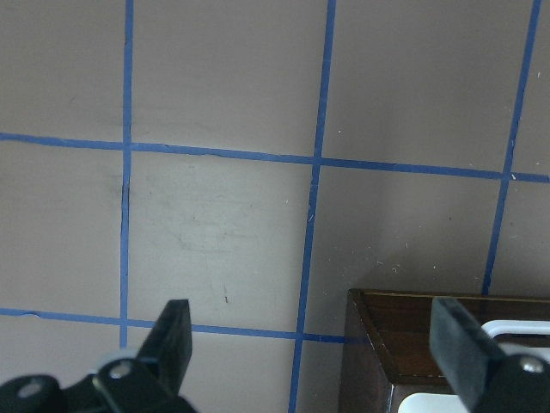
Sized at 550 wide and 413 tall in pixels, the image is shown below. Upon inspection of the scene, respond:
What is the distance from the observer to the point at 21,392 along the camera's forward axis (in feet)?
0.295

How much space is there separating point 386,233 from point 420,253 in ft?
0.172

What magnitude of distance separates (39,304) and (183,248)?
8.33 inches

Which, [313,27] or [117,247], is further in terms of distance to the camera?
[117,247]

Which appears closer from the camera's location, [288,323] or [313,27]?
[313,27]

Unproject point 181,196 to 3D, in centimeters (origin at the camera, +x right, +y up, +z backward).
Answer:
(-12.8, 1.1, -51.1)

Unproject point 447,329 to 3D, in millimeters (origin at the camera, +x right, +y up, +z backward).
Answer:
(53, -40, -128)

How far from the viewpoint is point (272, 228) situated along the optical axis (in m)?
0.517

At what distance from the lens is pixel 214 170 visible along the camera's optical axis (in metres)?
0.505

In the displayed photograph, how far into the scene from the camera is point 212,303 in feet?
1.751

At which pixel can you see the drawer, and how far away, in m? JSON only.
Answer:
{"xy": [412, 336], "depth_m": 0.404}

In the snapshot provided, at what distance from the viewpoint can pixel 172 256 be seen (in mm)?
524

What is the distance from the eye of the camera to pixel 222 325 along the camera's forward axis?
0.539m

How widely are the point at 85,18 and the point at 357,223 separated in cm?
41.4

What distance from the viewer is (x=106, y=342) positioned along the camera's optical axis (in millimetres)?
544

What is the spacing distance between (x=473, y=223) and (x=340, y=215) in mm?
170

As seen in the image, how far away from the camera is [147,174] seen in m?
0.507
